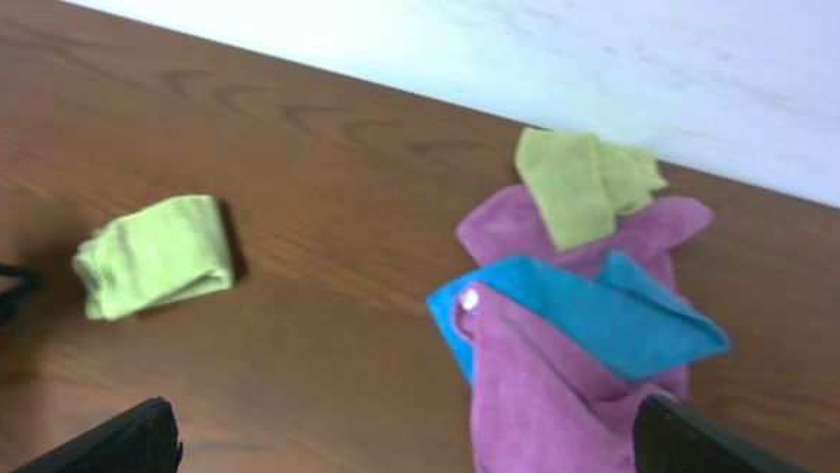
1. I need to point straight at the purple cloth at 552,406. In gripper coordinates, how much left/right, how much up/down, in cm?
right: 14.9 cm, down: 25.1 cm
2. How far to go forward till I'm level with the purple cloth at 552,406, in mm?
289 mm
